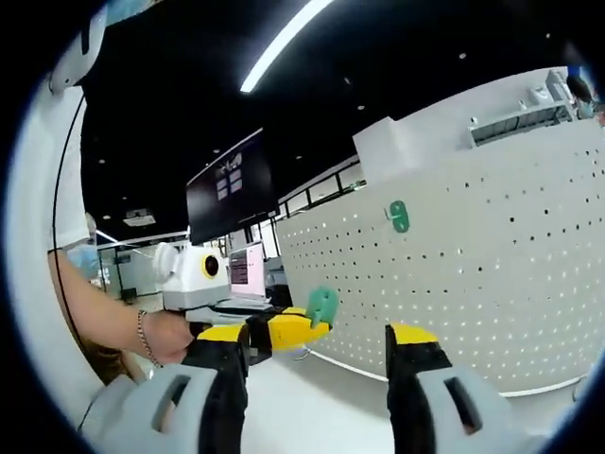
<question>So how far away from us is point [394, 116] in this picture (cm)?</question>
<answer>~252.0 cm</answer>
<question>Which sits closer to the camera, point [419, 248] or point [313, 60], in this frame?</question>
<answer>Point [419, 248]</answer>
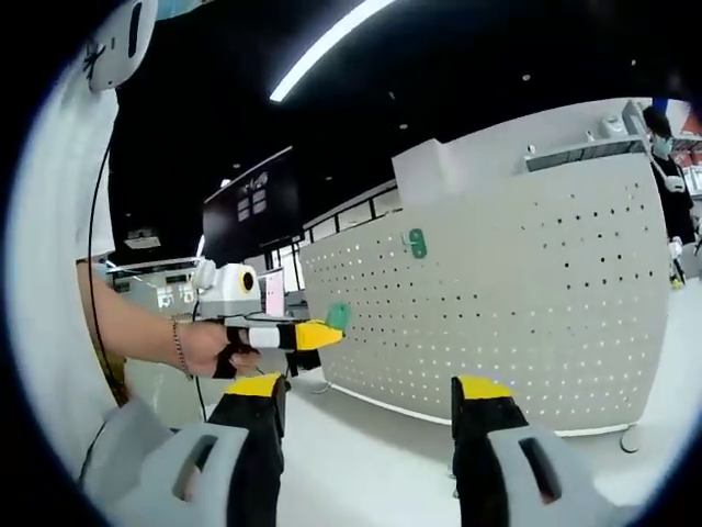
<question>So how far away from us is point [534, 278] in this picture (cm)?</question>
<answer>~22.4 cm</answer>
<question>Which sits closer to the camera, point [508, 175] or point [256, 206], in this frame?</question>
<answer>Point [256, 206]</answer>
